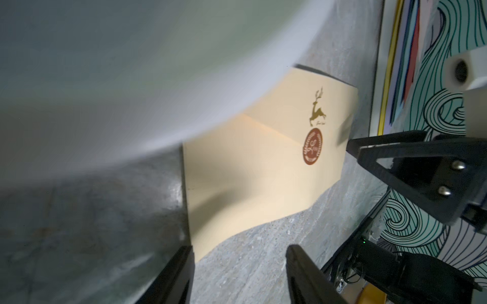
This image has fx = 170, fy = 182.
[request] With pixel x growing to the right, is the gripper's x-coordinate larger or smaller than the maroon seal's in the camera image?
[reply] Smaller.
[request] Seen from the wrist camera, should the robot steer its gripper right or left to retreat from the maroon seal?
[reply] Left.
